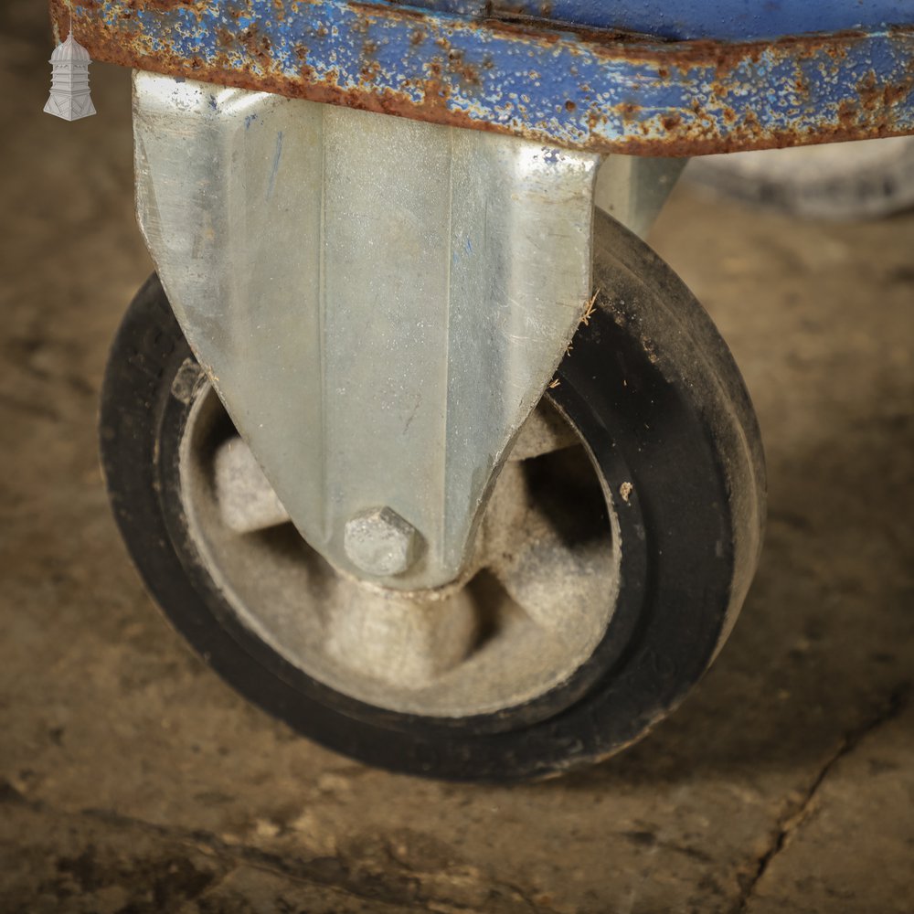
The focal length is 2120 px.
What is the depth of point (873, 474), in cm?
82.0
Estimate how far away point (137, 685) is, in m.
0.717
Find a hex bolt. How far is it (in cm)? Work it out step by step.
Pixel: (380, 542)
Endpoints: (344, 528), (415, 554)
Size in the image = √((415 - 344)² + (554 - 528)²) = 76 px
True size ≈ 2.2 cm
Distance = focal length × true size / size in the image = 2120 × 2.2 / 76 = 61.4 cm
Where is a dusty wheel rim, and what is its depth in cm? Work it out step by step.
Pixel: (420, 631)
Endpoints: (194, 547), (611, 616)
Size in the image = √((611 - 194)² + (616 - 547)²) = 423 px
True size ≈ 13.0 cm
Distance = focal length × true size / size in the image = 2120 × 13.0 / 423 = 65.2 cm
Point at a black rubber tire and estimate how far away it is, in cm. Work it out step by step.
Pixel: (640, 459)
Endpoints: (137, 559), (763, 504)
Size in the image = √((763 - 137)² + (559 - 504)²) = 628 px
True size ≈ 17.9 cm
Distance = focal length × true size / size in the image = 2120 × 17.9 / 628 = 60.4 cm
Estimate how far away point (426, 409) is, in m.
0.585
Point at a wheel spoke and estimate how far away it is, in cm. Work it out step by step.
Pixel: (399, 634)
Endpoints: (328, 629), (474, 638)
Size in the image = √((474 - 328)² + (638 - 629)²) = 146 px
True size ≈ 4.5 cm
Distance = focal length × true size / size in the image = 2120 × 4.5 / 146 = 65.3 cm
